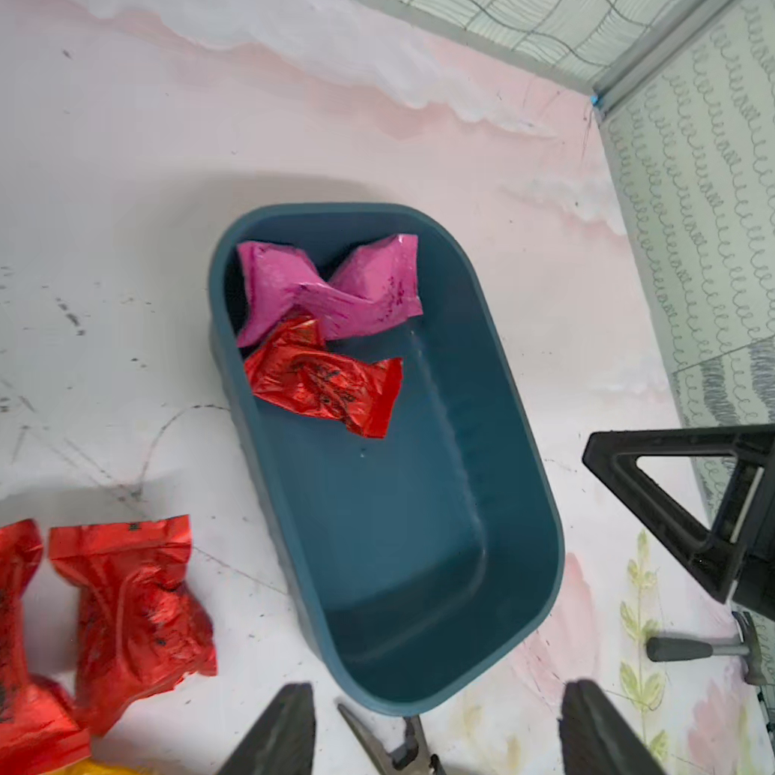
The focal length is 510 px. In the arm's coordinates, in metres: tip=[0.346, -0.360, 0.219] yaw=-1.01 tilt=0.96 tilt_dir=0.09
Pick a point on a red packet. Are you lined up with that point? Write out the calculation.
Red packet: pixel (145, 626)
Going straight down, the gripper lands at: (220, 658)
Offset right in the image ≈ -0.038 m
Offset up in the image ≈ 0.014 m
Image right, in the arm's axes = (cos(yaw), sin(yaw)) = (cos(-1.01), sin(-1.01)) = (0.532, -0.847)
Image up, in the arm's axes = (-sin(yaw), cos(yaw)) = (0.847, 0.532)
Move = offset right * image right + offset up * image up = -0.038 * (0.532, -0.847) + 0.014 * (0.847, 0.532) = (-0.008, 0.040) m
Goal = tip + move = (0.346, -0.360) + (-0.008, 0.040) = (0.338, -0.320) m
Distance to move = sqrt((-0.008)^2 + 0.040^2) = 0.041 m
Lined up (within 0.02 m)? 0.041 >= 0.02, so no
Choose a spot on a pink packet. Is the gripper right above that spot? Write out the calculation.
Pink packet: pixel (365, 301)
Going straight down, the gripper lands at: (220, 658)
Offset right in the image ≈ 0.039 m
Offset up in the image ≈ 0.171 m
Image right, in the arm's axes = (cos(yaw), sin(yaw)) = (cos(-1.01), sin(-1.01)) = (0.532, -0.847)
Image up, in the arm's axes = (-sin(yaw), cos(yaw)) = (0.847, 0.532)
Move = offset right * image right + offset up * image up = 0.039 * (0.532, -0.847) + 0.171 * (0.847, 0.532) = (0.166, 0.058) m
Goal = tip + move = (0.346, -0.360) + (0.166, 0.058) = (0.512, -0.302) m
Distance to move = sqrt(0.166^2 + 0.058^2) = 0.176 m
Lined up (within 0.02 m)? 0.176 >= 0.02, so no
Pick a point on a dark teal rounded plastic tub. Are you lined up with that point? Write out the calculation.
Dark teal rounded plastic tub: pixel (414, 526)
Going straight down, the gripper lands at: (220, 658)
Offset right in the image ≈ 0.110 m
Offset up in the image ≈ 0.072 m
Image right, in the arm's axes = (cos(yaw), sin(yaw)) = (cos(-1.01), sin(-1.01)) = (0.532, -0.847)
Image up, in the arm's axes = (-sin(yaw), cos(yaw)) = (0.847, 0.532)
Move = offset right * image right + offset up * image up = 0.110 * (0.532, -0.847) + 0.072 * (0.847, 0.532) = (0.120, -0.055) m
Goal = tip + move = (0.346, -0.360) + (0.120, -0.055) = (0.466, -0.415) m
Distance to move = sqrt(0.120^2 + (-0.055)^2) = 0.132 m
Lined up (within 0.02 m)? 0.132 >= 0.02, so no
